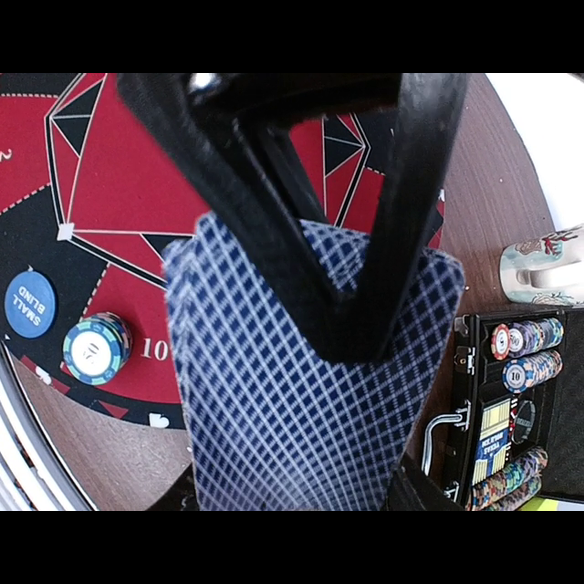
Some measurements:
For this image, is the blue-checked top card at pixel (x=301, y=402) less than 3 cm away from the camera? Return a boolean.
False
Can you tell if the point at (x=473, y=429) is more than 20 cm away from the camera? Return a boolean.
True
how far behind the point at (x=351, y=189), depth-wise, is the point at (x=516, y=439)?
5.1 cm
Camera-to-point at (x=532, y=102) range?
33.7 cm
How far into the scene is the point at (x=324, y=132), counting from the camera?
25.3 cm
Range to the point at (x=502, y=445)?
27.5 cm
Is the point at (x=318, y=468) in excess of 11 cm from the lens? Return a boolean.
False
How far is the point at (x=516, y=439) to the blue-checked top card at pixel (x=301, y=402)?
41.7 cm
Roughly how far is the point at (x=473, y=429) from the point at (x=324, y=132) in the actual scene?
31.7 cm
